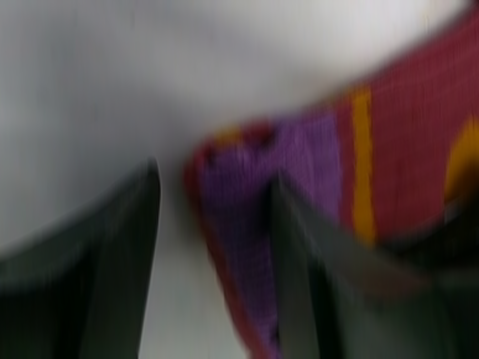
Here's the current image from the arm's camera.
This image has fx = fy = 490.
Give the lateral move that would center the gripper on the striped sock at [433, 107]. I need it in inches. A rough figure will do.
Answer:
3 inches to the right.
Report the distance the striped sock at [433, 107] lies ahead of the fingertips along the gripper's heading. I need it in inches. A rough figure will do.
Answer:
Around 2 inches.
